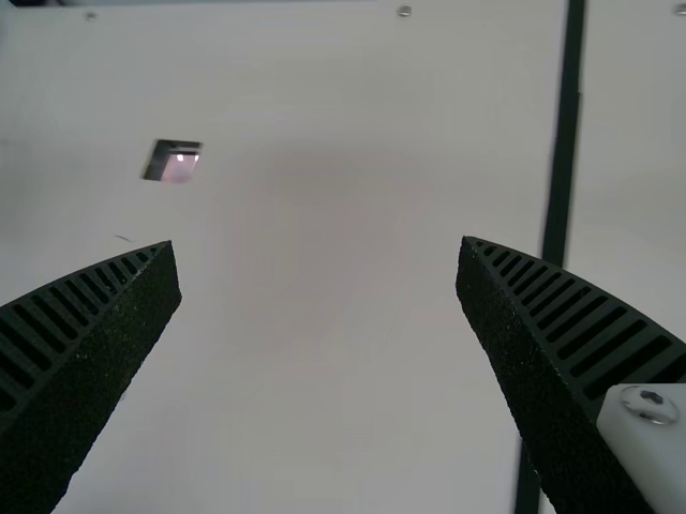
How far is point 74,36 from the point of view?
0.560 m

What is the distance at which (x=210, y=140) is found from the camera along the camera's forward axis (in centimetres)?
45.2

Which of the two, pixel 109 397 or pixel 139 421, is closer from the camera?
pixel 109 397

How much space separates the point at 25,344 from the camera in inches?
2.93

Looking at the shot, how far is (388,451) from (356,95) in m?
0.332

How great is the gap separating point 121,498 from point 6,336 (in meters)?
0.365

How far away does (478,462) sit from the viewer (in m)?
0.308

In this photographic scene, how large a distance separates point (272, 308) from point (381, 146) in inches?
7.26

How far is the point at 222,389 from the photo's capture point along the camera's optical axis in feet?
1.200

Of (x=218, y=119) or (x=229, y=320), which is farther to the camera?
(x=218, y=119)

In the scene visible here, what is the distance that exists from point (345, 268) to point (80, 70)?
453 millimetres

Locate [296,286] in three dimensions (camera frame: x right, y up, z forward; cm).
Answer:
(-4.3, -2.7, 37.9)

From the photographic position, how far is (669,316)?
1.017ft

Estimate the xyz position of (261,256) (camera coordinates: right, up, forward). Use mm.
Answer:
(-78, 0, 396)

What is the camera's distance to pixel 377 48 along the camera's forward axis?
1.446ft

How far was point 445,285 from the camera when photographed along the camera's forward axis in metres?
0.352

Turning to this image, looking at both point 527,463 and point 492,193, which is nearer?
point 527,463

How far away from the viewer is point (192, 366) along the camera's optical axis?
0.378 m

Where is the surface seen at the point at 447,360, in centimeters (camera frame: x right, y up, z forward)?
(8.2, -8.3, 33.4)

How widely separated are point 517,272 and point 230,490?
33.3 cm

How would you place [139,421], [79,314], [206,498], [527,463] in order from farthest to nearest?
[139,421]
[206,498]
[527,463]
[79,314]

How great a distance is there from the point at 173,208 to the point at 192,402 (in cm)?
19.6

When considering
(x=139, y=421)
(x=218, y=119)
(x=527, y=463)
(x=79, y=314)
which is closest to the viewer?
(x=79, y=314)
